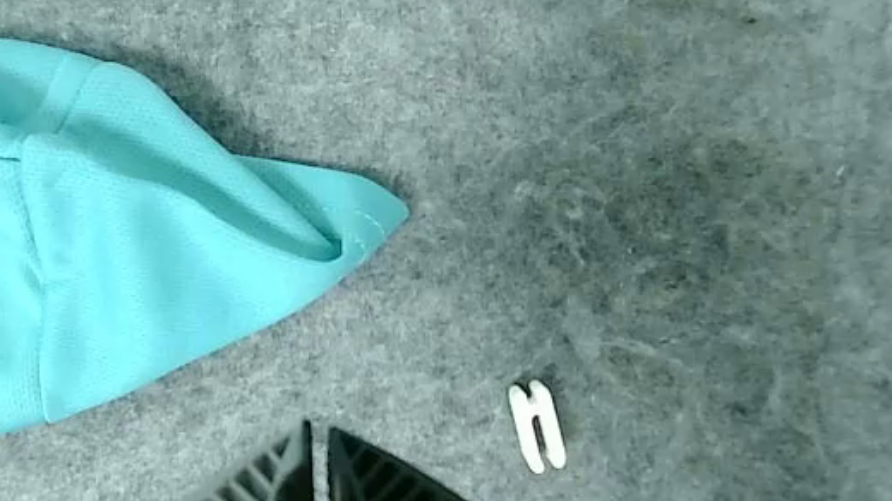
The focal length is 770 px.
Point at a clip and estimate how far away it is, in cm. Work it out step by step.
Position in the image: (536, 428)
Opposite edges: (527, 382), (545, 459)
Span in the image = sqrt((545 - 527)^2 + (459 - 382)^2) = 79 px
True span ≈ 1.9 cm
Depth = focal length * true span / span in the image = 770 * 1.9 / 79 = 18.5 cm
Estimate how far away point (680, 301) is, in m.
0.181
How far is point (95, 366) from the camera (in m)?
0.182
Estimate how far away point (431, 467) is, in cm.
18.9
